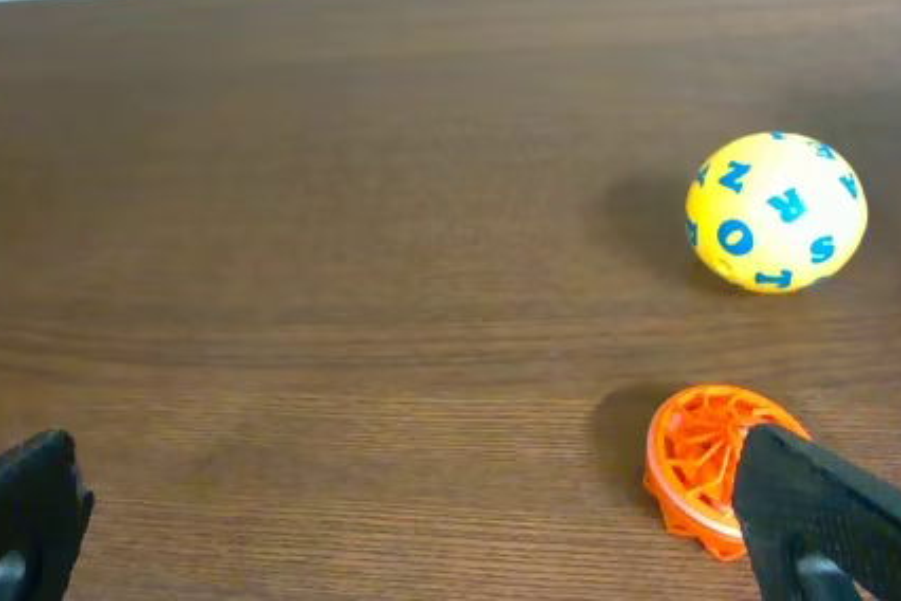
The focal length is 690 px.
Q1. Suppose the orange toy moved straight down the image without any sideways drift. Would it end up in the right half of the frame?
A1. Yes.

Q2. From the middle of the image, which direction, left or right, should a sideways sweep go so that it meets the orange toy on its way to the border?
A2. Right.

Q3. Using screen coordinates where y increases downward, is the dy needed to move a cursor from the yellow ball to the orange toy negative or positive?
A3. Positive.

